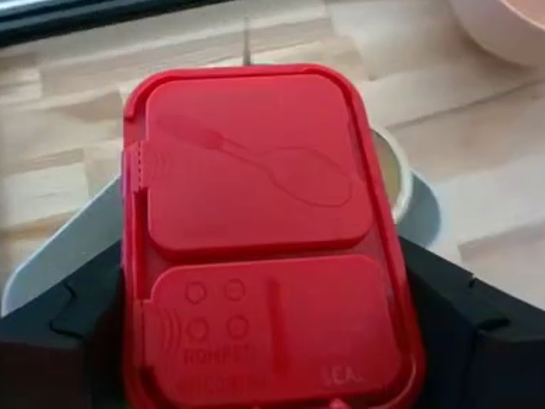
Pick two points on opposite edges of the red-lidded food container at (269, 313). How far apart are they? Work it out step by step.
Real size ≈ 4.6 cm
Edge pixels: (125, 237), (396, 235)
Size in pixels = √((396 − 125)² + (237 − 235)²) = 271 px
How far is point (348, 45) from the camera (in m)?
0.36
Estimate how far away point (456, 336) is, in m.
0.06
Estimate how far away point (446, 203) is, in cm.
31.5
